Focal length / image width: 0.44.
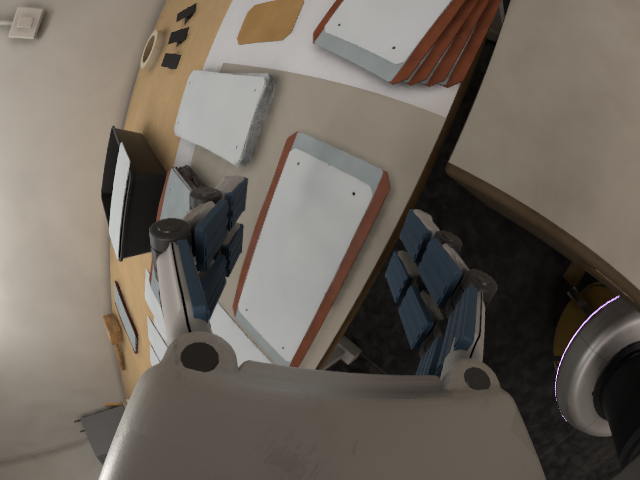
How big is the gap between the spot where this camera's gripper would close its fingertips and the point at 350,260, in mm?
99

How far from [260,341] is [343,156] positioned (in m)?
0.240

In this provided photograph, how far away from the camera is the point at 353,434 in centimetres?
3.9

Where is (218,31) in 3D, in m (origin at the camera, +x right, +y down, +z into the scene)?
(-0.170, -0.349, 0.358)

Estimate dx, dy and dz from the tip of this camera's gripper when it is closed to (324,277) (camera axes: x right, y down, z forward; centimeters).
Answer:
(0.3, 3.4, 11.3)

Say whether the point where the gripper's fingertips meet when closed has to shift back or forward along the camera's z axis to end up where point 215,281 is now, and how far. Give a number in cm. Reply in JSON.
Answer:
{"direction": "back", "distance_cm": 3.5}

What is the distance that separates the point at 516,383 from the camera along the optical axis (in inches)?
28.94

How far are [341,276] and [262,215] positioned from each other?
117 millimetres

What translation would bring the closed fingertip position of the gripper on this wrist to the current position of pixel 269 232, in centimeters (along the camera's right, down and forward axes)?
(-5.6, -0.9, 15.3)

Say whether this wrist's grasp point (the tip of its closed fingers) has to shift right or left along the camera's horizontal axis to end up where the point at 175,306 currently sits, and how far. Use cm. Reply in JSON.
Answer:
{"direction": "left", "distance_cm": 3.8}

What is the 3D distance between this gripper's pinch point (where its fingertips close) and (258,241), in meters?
0.180

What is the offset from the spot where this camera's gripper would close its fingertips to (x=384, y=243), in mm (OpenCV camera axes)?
(51, 2, 78)

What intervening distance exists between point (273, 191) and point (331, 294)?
12.5 centimetres

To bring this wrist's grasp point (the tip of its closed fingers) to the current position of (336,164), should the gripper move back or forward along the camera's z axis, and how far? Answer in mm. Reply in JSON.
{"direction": "forward", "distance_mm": 96}

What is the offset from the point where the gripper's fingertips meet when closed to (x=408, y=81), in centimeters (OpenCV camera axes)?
(6.9, -12.7, 4.3)

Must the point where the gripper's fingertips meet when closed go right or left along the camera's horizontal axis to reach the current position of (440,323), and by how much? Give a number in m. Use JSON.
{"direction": "right", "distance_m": 0.052}

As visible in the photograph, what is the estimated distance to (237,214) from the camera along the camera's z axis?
0.443 feet

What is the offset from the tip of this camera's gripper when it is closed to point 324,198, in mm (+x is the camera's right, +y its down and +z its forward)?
(2, -39, 106)

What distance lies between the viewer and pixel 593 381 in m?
0.322

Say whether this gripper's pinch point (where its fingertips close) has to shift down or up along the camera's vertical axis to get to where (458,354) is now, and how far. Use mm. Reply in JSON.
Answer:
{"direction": "down", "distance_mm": 32}
